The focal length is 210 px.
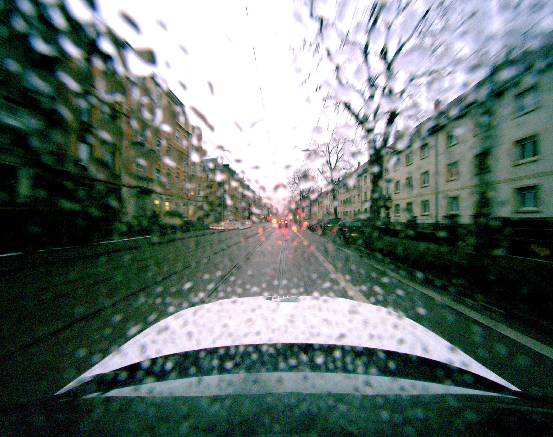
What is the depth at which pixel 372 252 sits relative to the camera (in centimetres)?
933

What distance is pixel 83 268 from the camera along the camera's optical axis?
629 cm

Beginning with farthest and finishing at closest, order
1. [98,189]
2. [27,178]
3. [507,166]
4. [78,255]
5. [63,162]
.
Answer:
[98,189], [63,162], [507,166], [27,178], [78,255]

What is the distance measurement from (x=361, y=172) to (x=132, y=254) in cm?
1634

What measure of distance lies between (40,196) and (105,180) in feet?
17.1

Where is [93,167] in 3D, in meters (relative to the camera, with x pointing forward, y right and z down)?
(18.37, -16.58, -4.39)

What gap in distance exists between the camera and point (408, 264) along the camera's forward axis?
6.70 m

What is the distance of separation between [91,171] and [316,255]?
2134 centimetres

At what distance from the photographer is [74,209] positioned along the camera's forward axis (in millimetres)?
10958

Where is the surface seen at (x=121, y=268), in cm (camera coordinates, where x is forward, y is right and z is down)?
(650, -499, 157)

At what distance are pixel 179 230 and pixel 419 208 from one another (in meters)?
26.2

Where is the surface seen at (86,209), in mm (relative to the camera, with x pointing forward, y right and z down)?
(11597, -10866, -412)

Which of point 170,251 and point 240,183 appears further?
point 240,183

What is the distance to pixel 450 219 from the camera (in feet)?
60.9

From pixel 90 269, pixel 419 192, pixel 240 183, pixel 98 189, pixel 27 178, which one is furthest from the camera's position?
pixel 240 183

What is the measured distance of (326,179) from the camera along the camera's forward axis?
2132 cm

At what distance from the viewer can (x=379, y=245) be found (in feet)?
29.3

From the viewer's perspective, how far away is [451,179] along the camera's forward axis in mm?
18609

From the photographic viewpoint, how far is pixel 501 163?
558 inches

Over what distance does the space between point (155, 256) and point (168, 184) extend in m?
26.5

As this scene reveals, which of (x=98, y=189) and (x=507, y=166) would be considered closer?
(x=507, y=166)

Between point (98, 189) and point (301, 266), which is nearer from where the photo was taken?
point (301, 266)

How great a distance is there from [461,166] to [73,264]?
2518 cm
